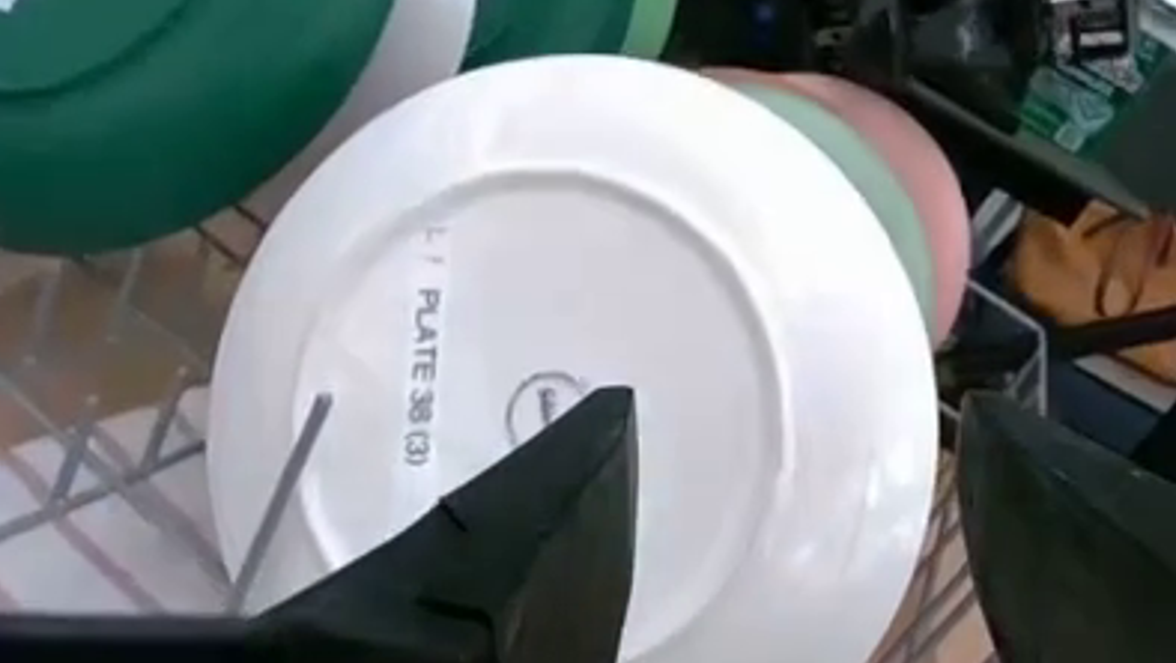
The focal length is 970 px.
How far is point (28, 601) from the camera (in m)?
0.294
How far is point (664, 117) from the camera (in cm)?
26.9
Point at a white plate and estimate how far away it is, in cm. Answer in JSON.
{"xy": [589, 350], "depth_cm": 26.3}
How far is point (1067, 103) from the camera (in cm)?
127.3
